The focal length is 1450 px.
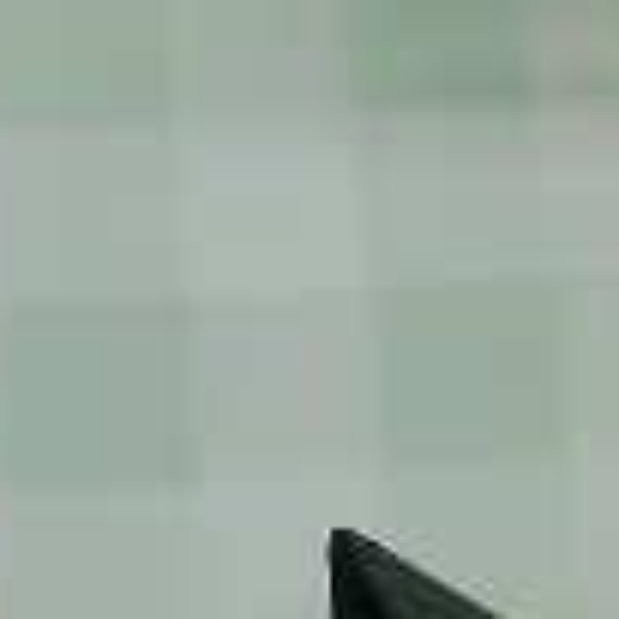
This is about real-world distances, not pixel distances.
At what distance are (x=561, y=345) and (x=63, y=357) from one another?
0.342 feet

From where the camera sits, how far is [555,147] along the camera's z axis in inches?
12.49

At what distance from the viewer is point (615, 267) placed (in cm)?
31.4

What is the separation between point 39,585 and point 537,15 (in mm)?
162

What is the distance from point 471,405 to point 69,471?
8.4cm

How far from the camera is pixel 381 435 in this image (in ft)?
0.99

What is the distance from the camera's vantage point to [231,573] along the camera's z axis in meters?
0.29

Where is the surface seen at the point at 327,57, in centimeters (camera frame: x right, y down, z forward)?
(0.4, -5.4, 31.6)

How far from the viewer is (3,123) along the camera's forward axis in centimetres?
30.4

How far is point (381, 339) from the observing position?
1.000 ft

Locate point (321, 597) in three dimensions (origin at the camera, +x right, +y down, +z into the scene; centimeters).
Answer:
(0.2, 5.9, 29.3)

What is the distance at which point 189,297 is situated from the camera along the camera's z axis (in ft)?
0.99

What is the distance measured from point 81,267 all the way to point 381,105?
7.3cm

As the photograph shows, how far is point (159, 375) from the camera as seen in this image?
0.976 feet

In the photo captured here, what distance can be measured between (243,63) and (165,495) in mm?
95

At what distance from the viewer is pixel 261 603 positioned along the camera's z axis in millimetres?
291

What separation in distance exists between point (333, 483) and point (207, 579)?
0.03m

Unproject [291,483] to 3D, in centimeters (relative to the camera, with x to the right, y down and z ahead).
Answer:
(-0.4, 3.6, 29.7)
